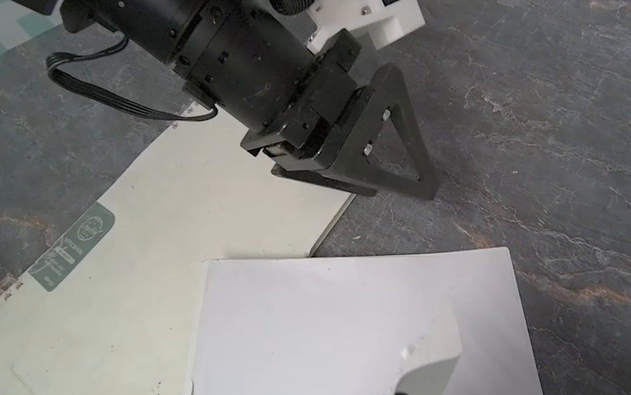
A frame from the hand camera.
From the lens, the surface at (x=186, y=294) is about 12.4in away.
Of the two, the surface at (x=625, y=156) and the surface at (x=3, y=120), the one nearest the camera is the surface at (x=625, y=156).
Along the camera's viewing axis, the surface at (x=504, y=339) is 9.5in out.
